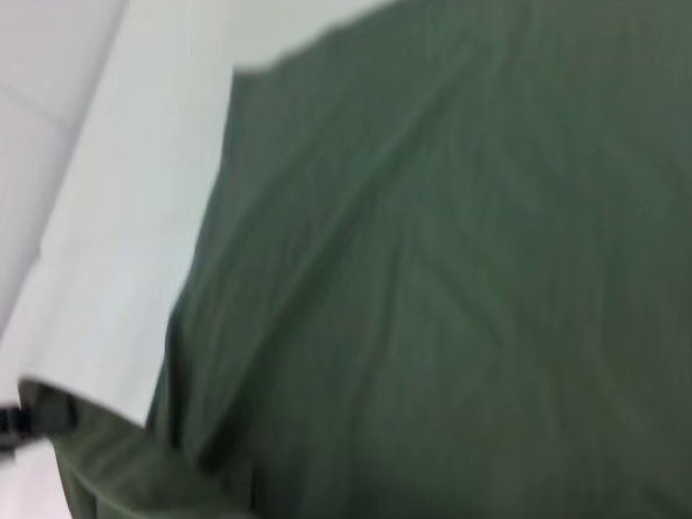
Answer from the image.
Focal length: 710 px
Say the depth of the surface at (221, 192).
689 millimeters
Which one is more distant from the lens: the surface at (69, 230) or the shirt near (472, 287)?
The surface at (69, 230)
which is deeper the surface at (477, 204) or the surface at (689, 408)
The surface at (477, 204)
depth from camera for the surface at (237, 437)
516 millimeters
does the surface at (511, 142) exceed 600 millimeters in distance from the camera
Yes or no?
No
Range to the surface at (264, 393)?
516 millimeters
